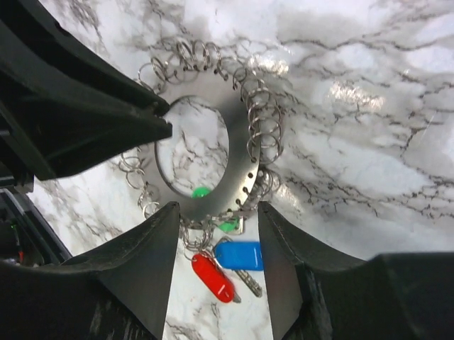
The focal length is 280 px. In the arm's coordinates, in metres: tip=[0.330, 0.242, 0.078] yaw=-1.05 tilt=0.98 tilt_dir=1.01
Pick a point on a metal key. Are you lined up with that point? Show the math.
Metal key: at (251, 283)
Spot straight below the gripper: (270, 194)
Error right in the image ≈ -0.018 m
Error up in the image ≈ -0.072 m
Image right, in the arm's axes = (cos(yaw), sin(yaw)) = (cos(-1.05), sin(-1.05)) = (0.498, -0.867)
Image up, in the arm's axes = (-sin(yaw), cos(yaw)) = (0.867, 0.498)
Move = error right × image right + error up × image up = -0.018 × (0.498, -0.867) + (-0.072) × (0.867, 0.498) = (-0.071, -0.020) m
New position = tip + move = (0.330, 0.242) + (-0.071, -0.020) = (0.259, 0.222) m
Distance to move = √((-0.071)² + (-0.020)²) = 0.074 m
Lined up (within 0.02 m)? 0.074 ≥ 0.02, so no
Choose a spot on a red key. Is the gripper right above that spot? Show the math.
Red key: at (215, 280)
Spot straight below the gripper: (270, 194)
Error right in the image ≈ -0.049 m
Error up in the image ≈ -0.074 m
Image right, in the arm's axes = (cos(yaw), sin(yaw)) = (cos(-1.05), sin(-1.05)) = (0.498, -0.867)
Image up, in the arm's axes = (-sin(yaw), cos(yaw)) = (0.867, 0.498)
Move = error right × image right + error up × image up = -0.049 × (0.498, -0.867) + (-0.074) × (0.867, 0.498) = (-0.089, 0.006) m
New position = tip + move = (0.330, 0.242) + (-0.089, 0.006) = (0.241, 0.248) m
Distance to move = √((-0.089)² + 0.006²) = 0.089 m
Lined up (within 0.02 m)? 0.089 ≥ 0.02, so no
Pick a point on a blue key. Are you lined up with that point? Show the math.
Blue key: at (234, 255)
Spot straight below the gripper: (270, 194)
Error right in the image ≈ -0.031 m
Error up in the image ≈ -0.049 m
Image right, in the arm's axes = (cos(yaw), sin(yaw)) = (cos(-1.05), sin(-1.05)) = (0.498, -0.867)
Image up, in the arm's axes = (-sin(yaw), cos(yaw)) = (0.867, 0.498)
Move = error right × image right + error up × image up = -0.031 × (0.498, -0.867) + (-0.049) × (0.867, 0.498) = (-0.058, 0.002) m
New position = tip + move = (0.330, 0.242) + (-0.058, 0.002) = (0.272, 0.244) m
Distance to move = √((-0.058)² + 0.002²) = 0.058 m
Lined up (within 0.02 m)? 0.058 ≥ 0.02, so no
